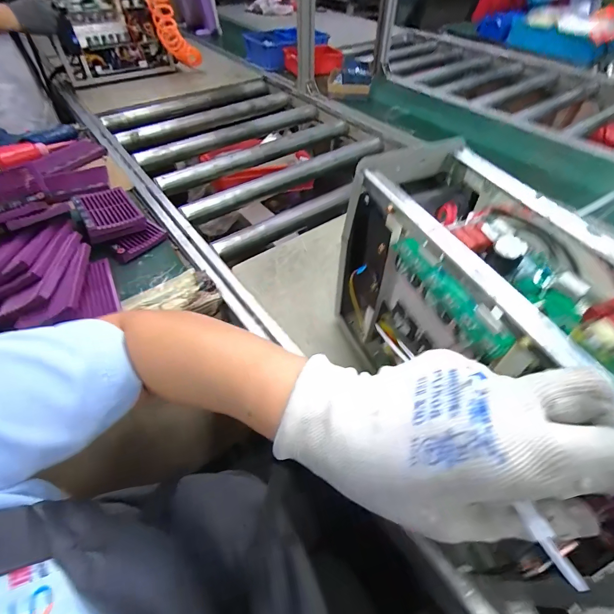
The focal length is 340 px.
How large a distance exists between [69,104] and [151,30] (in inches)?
13.71

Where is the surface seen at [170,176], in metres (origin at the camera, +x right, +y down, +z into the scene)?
(-0.322, -0.309, 0.803)

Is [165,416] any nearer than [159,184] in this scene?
Yes

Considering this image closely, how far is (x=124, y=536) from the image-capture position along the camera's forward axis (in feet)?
0.754

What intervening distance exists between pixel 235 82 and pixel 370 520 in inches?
55.29

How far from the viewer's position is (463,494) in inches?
5.00

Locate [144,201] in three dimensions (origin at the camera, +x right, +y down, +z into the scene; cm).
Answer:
(-33.0, -21.3, 68.6)

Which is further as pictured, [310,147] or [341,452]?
[310,147]

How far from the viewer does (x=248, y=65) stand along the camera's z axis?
126.9 cm

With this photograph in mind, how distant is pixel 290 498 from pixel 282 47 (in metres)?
1.529

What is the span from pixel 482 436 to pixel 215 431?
605 millimetres

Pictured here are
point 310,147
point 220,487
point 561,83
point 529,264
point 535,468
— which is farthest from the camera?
point 561,83

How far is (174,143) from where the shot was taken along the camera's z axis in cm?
89.5

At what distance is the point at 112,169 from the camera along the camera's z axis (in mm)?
750

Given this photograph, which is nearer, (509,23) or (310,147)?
(310,147)

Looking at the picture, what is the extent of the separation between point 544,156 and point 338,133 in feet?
1.793

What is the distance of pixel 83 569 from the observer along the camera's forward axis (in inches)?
7.57

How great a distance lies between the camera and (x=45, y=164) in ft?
2.317

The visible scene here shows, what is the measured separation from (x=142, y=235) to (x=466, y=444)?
1.956 feet

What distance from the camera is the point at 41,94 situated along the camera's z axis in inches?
39.75

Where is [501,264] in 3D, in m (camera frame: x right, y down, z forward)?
(0.164, -0.035, 0.286)

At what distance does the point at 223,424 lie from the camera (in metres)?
0.656

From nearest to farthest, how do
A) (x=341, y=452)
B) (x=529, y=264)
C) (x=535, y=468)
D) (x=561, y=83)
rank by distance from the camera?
(x=535, y=468), (x=341, y=452), (x=529, y=264), (x=561, y=83)
